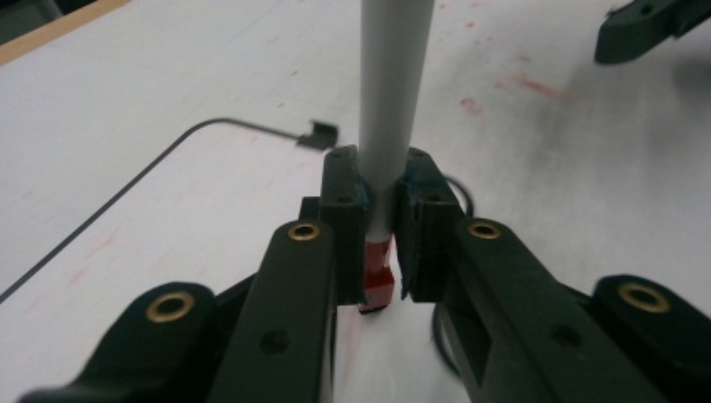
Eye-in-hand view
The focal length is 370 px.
Q: How far does the marker at pixel (394, 101) sit from pixel (569, 262) in m?
A: 0.110 metres.
Q: From the camera, how far is the marker at pixel (394, 101) in m?
A: 0.076 metres.
Q: Measure how much further back pixel (249, 93) is relative to pixel (31, 256). (in m)
A: 0.075 metres.
Q: How far do you reckon pixel (197, 39) is from pixel (31, 256) in m?
A: 0.205 metres.
Q: Pixel (41, 240) vs pixel (321, 350): is the first one nearer the camera? Write 1 for yes and 0 for no.
A: 0
Q: Pixel (249, 93) to pixel (41, 240), how far in m?
A: 0.136 metres.
Q: Camera-to-pixel (197, 39) range in m?
A: 0.293 metres.
Q: pixel (111, 192) or pixel (569, 262) nearer to camera
A: Pixel (569, 262).
